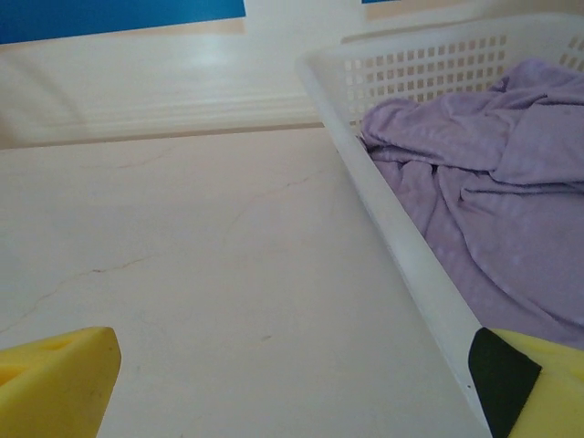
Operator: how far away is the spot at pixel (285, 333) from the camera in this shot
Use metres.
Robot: Approx. 0.231 m
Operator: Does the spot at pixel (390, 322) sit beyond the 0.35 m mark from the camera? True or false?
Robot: False
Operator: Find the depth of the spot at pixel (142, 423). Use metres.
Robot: Approx. 0.198 m
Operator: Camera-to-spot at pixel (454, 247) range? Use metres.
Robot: Approx. 0.225 m
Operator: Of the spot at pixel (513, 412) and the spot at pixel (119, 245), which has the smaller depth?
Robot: The spot at pixel (513, 412)
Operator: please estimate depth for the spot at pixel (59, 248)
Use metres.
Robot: Approx. 0.321 m
